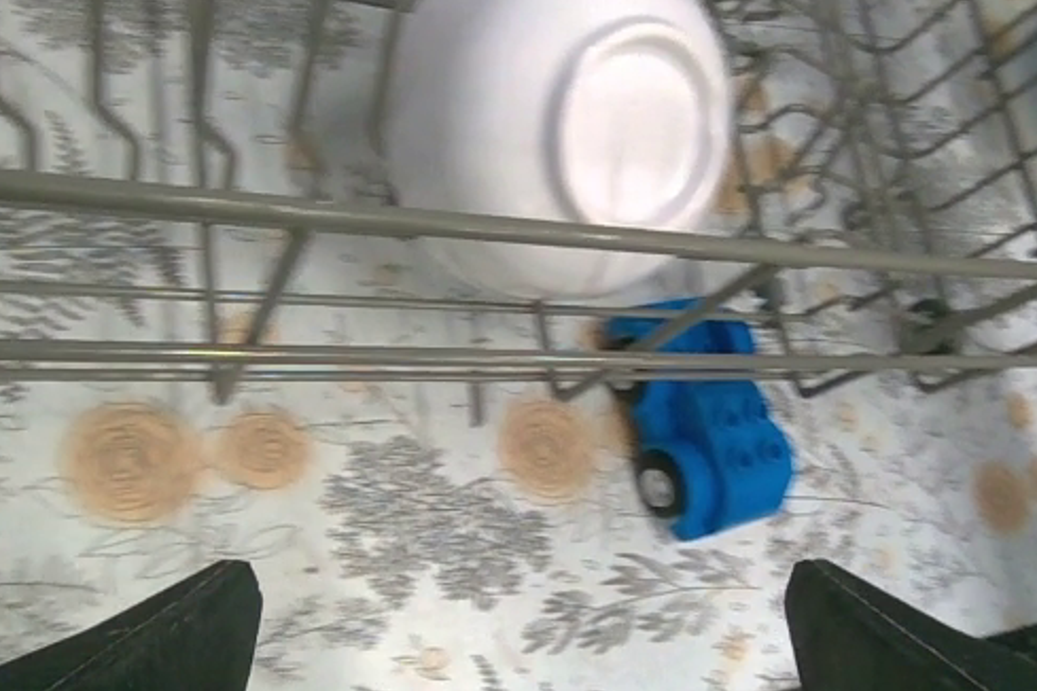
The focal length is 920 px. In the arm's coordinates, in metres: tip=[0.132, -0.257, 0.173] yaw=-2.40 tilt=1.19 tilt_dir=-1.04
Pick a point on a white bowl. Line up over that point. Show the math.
White bowl: pixel (558, 100)
Spot straight below the gripper: (292, 634)
Gap right in the image ~ 0.032 m
Gap up in the image ~ 0.131 m
Image right, in the arm's axes = (cos(yaw), sin(yaw)) = (cos(-2.40), sin(-2.40)) = (-0.737, -0.675)
Image up, in the arm's axes = (-sin(yaw), cos(yaw)) = (0.675, -0.737)
Move = gap right * image right + gap up * image up = 0.032 * (-0.737, -0.675) + 0.131 * (0.675, -0.737) = (0.065, -0.118) m
Target = tip + move = (0.132, -0.257) + (0.065, -0.118) = (0.197, -0.375) m
Length of the move = sqrt(0.065**2 + (-0.118)**2) = 0.135 m
Already lined up (within 0.02 m)? 0.135 >= 0.02, so no
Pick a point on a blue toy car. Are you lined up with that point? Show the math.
Blue toy car: pixel (713, 450)
Spot straight below the gripper: (292, 634)
Gap right in the image ~ 0.142 m
Gap up in the image ~ 0.071 m
Image right, in the arm's axes = (cos(yaw), sin(yaw)) = (cos(-2.40), sin(-2.40)) = (-0.737, -0.675)
Image up, in the arm's axes = (-sin(yaw), cos(yaw)) = (0.675, -0.737)
Move = gap right * image right + gap up * image up = 0.142 * (-0.737, -0.675) + 0.071 * (0.675, -0.737) = (-0.057, -0.148) m
Target = tip + move = (0.132, -0.257) + (-0.057, -0.148) = (0.075, -0.405) m
Length of the move = sqrt((-0.057)**2 + (-0.148)**2) = 0.159 m
Lined up (within 0.02 m)? 0.159 >= 0.02, so no
